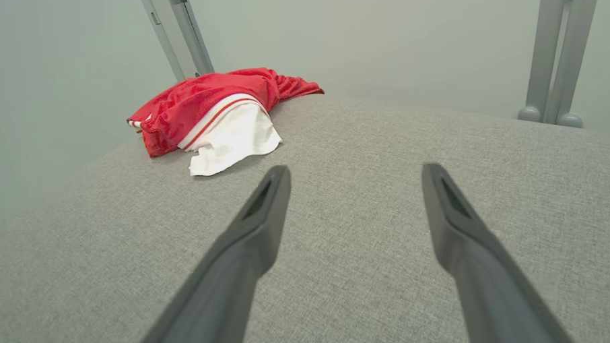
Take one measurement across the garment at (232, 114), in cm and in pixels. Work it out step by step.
True size ≈ 28.6 cm
Edges: (146, 148), (314, 83)
Size in the image = √((314 - 146)² + (148 - 83)²) = 180 px
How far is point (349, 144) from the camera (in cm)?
36.6
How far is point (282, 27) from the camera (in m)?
0.890
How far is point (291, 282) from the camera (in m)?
0.229
